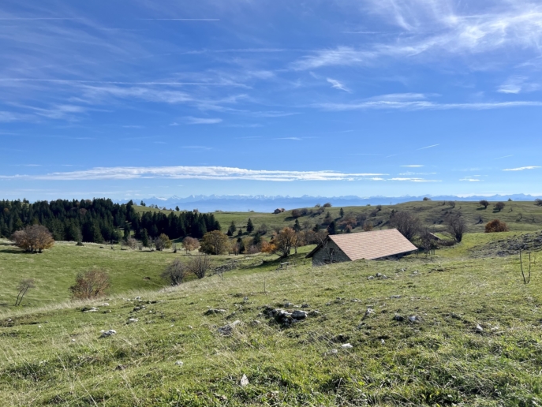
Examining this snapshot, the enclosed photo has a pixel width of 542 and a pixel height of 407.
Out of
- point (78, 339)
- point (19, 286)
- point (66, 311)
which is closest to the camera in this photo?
point (78, 339)

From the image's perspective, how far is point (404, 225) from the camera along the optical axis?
238ft

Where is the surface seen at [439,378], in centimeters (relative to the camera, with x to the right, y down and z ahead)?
(322, 337, 583)

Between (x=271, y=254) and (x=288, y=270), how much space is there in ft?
147

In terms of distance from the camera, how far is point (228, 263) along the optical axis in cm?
7329

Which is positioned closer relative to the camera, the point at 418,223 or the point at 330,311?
the point at 330,311

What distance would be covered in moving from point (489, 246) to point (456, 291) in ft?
132

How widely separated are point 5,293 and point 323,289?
59209 millimetres

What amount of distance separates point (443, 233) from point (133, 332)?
80.6m

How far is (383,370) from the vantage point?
640 cm

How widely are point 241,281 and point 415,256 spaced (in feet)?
99.5

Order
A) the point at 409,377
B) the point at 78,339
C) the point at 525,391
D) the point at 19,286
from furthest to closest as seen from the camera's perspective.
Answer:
the point at 19,286, the point at 78,339, the point at 409,377, the point at 525,391

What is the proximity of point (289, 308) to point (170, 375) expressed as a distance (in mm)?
5946

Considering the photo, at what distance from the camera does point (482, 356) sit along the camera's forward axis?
632 centimetres

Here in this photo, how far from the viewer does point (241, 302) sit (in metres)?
15.0

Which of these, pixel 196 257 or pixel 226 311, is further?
pixel 196 257

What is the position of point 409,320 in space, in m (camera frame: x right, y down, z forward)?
(3.98, 3.39, 8.78)

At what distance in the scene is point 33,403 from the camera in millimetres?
6704

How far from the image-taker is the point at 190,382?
666 centimetres

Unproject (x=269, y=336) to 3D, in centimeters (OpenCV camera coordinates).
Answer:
(-4, 415, 950)

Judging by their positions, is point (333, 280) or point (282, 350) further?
point (333, 280)

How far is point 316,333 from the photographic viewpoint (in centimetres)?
909

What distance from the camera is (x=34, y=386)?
7.94 metres
